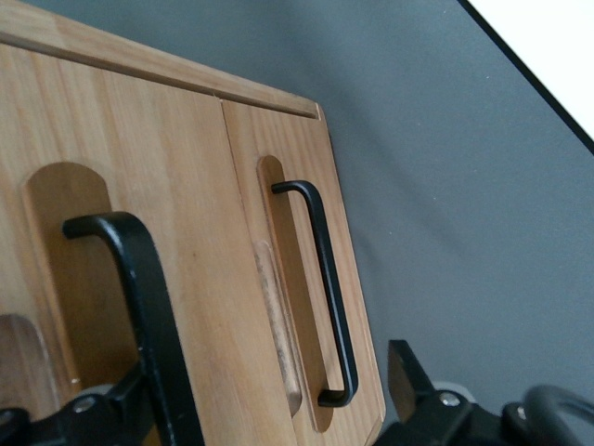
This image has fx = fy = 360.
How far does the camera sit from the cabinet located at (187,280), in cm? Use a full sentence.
In camera coordinates, the cabinet located at (187,280) has a depth of 17.7 cm.
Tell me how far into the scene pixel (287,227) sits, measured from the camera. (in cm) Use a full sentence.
Pixel (287,227) lies at roughly 27.1 cm from the camera.
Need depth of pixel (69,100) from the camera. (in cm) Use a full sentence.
The estimated depth of pixel (69,100) from the camera is 14.2 cm.
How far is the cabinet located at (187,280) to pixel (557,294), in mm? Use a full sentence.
A straight line from the cabinet located at (187,280) to pixel (557,294) would be 307 mm long.
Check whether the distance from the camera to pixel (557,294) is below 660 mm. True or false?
True
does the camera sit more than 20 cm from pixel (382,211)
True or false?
True
